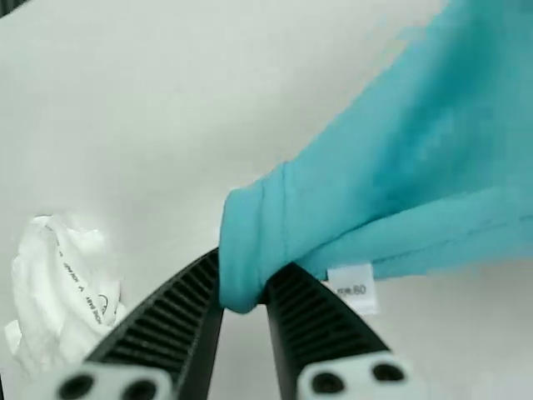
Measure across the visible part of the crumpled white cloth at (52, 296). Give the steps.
Real span ≈ 9.7 cm
Endpoints: (14, 292), (120, 303)
Span in the image = √((120 − 14)² + (303 − 292)²) = 107 px
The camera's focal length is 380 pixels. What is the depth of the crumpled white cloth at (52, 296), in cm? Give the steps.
Distance = focal length × real span ÷ span in the image = 380 × 9.7 ÷ 107 = 34.4 cm
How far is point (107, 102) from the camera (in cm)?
39.4
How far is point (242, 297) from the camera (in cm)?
11.5
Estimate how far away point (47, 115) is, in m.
0.423
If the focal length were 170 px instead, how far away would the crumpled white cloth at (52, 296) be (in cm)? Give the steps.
Distance = focal length × real span ÷ span in the image = 170 × 9.7 ÷ 107 = 15.4 cm
